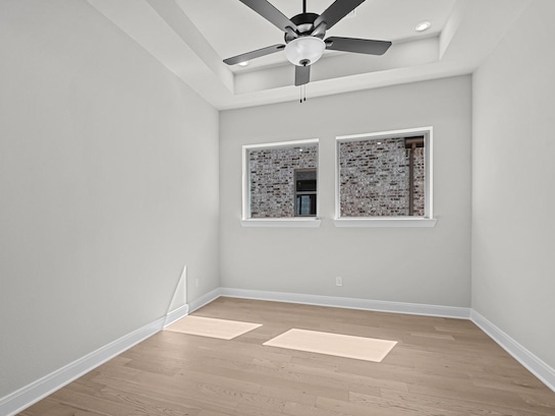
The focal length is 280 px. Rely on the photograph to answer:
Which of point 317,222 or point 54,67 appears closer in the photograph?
point 54,67

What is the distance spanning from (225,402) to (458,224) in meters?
3.00

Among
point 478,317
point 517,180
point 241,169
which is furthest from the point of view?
point 241,169

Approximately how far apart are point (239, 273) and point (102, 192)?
2.28 metres

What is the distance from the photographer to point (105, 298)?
222cm

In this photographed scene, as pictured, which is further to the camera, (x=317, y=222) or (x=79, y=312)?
(x=317, y=222)

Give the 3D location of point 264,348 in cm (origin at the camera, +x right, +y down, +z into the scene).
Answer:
(-12, 124, 250)

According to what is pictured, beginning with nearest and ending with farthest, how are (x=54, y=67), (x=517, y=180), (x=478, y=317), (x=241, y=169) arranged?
1. (x=54, y=67)
2. (x=517, y=180)
3. (x=478, y=317)
4. (x=241, y=169)

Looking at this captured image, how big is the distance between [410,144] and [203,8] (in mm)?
2711

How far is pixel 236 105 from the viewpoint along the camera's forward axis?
155 inches

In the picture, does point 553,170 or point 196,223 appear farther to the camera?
point 196,223

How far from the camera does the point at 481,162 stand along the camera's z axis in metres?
3.04

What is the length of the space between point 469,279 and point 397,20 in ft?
9.18

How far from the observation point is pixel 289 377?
2039 millimetres

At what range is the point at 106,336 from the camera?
2.23m

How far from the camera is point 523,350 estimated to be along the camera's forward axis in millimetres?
2307

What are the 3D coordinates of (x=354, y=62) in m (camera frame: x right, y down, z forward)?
(0.84, -1.61, 3.21)

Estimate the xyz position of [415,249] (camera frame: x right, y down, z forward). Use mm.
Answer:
(1612, 491, 3422)

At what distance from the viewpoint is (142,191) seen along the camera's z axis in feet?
8.57

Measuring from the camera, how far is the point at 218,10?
2498 mm

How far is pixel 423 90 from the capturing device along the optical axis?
3.40 meters

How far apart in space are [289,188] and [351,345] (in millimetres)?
2132

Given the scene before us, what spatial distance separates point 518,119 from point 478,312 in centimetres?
196
